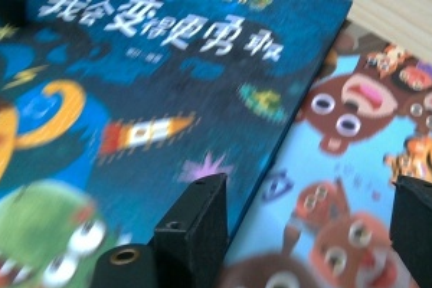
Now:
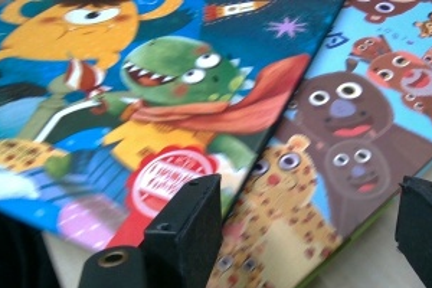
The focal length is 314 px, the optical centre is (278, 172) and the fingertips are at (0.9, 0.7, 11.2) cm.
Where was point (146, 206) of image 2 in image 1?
out of view
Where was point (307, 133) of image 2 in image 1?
out of view
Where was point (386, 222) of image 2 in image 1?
out of view
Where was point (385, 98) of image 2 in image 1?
out of view
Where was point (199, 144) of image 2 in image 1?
out of view
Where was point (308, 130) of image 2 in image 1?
out of view
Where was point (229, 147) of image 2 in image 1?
out of view
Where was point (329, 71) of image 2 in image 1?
[259, 251]
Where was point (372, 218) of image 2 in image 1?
out of view
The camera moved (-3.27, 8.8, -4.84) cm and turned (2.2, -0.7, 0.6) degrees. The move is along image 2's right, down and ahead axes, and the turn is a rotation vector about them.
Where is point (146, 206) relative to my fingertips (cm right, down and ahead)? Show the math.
Same point in image 1: out of view, so can't triangulate
Depth ≈ 10.8 cm
Right of the camera = (x - centre x) * depth / focal length = (146 - 278) * 10.8 / 314 = -4.5 cm
Down from the camera = (y - centre y) * depth / focal length = (206 - 172) * 10.8 / 314 = 1.2 cm
From the fingertips = (right, down, depth) - fingertips = (-4.5, 1.2, 10.8) - (0.9, 0.7, 11.2) = (-5.4, 0.5, -0.4) cm
Between the fingers? no
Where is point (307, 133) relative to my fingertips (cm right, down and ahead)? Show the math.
Same point in image 1: out of view, so can't triangulate
Depth ≈ 14.4 cm
Right of the camera = (x - centre x) * depth / focal length = (307 - 278) * 14.4 / 314 = 1.3 cm
Down from the camera = (y - centre y) * depth / focal length = (133 - 172) * 14.4 / 314 = -1.8 cm
From the fingertips = (right, down, depth) - fingertips = (1.3, -1.8, 14.4) - (0.9, 0.7, 11.2) = (0.4, -2.5, 3.2) cm
Between the fingers? no
